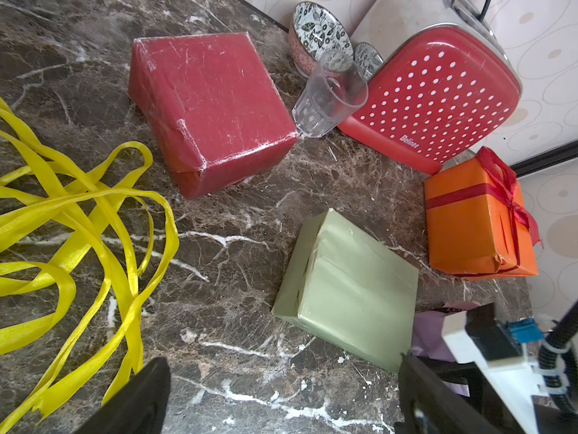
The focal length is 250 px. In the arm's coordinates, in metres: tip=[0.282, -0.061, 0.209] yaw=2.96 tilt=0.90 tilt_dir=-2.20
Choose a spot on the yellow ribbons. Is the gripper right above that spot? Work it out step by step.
Yellow ribbons: pixel (40, 224)
Spot straight below the gripper: (191, 336)
Gap right in the image ≈ -0.136 m
Gap up in the image ≈ 0.090 m
Image right, in the arm's axes = (cos(yaw), sin(yaw)) = (cos(2.96), sin(2.96)) = (-0.984, 0.181)
Image up, in the arm's axes = (-sin(yaw), cos(yaw)) = (-0.181, -0.984)
Move = gap right · image right + gap up · image up = -0.136 · (-0.984, 0.181) + 0.090 · (-0.181, -0.984) = (0.118, -0.113) m
Goal = tip + move = (0.282, -0.061) + (0.118, -0.113) = (0.400, -0.174) m
Length of the move = √(0.118² + (-0.113)²) = 0.163 m
Lined up (within 0.02 m)? 0.163 ≥ 0.02, so no
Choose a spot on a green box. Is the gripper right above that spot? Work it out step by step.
Green box: pixel (350, 283)
Spot straight below the gripper: (191, 336)
Gap right in the image ≈ 0.159 m
Gap up in the image ≈ 0.052 m
Image right, in the arm's axes = (cos(yaw), sin(yaw)) = (cos(2.96), sin(2.96)) = (-0.984, 0.181)
Image up, in the arm's axes = (-sin(yaw), cos(yaw)) = (-0.181, -0.984)
Move = gap right · image right + gap up · image up = 0.159 · (-0.984, 0.181) + 0.052 · (-0.181, -0.984) = (-0.166, -0.022) m
Goal = tip + move = (0.282, -0.061) + (-0.166, -0.022) = (0.116, -0.083) m
Length of the move = √((-0.166)² + (-0.022)²) = 0.167 m
Lined up (within 0.02 m)? 0.167 ≥ 0.02, so no
